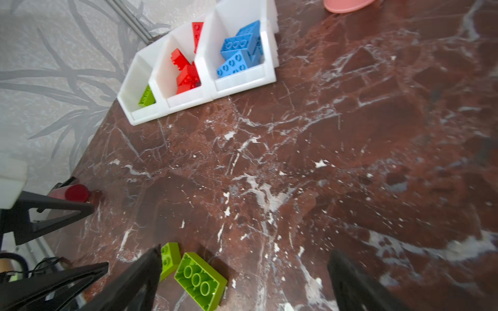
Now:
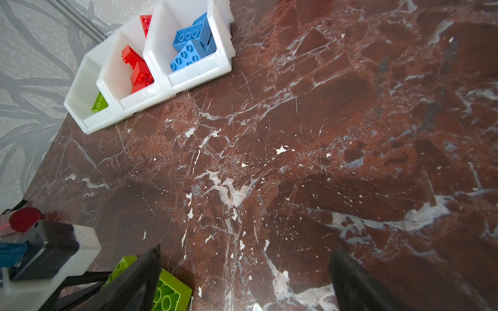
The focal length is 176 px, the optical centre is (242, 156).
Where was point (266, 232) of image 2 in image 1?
[301, 239]
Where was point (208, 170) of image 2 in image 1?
[246, 174]
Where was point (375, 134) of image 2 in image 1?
[421, 162]
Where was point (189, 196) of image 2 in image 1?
[226, 195]
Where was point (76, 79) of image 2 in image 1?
[128, 75]
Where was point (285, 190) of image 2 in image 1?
[323, 203]
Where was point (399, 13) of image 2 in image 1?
[458, 40]
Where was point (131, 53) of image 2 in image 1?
[180, 56]
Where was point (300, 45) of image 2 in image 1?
[347, 62]
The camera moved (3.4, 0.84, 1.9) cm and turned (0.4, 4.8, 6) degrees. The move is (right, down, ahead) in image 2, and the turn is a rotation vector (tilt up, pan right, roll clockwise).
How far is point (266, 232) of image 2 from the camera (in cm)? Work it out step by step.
Same point in image 1: (301, 239)
Lens distortion: small, but non-square pixels can throw off triangulation
Depth by eye: about 18.7 cm
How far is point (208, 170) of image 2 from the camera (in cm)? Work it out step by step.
Same point in image 1: (246, 174)
Lens distortion: small
Corrected for the turn = (246, 174) rotated by (-0.4, -4.8, -6) degrees = (233, 176)
Shift in x = 233 - 208 = 25 px
Pixels from centre = 233 - 242 = -9 px
Depth = (focal length * move right - pixels from centre * move ahead) / shift = (176 * 3.4 - (-9) * 1.9) / 25 = (598.4 - (-17.1)) / 25 = 615.5 / 25 = 24.6 cm
